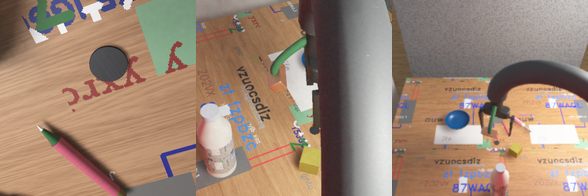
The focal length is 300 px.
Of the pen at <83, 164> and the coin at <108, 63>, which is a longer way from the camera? pen
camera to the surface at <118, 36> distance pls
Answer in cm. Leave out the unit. 16.5
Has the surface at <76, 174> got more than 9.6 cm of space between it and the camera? Yes.
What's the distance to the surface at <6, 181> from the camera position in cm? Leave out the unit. 22.8
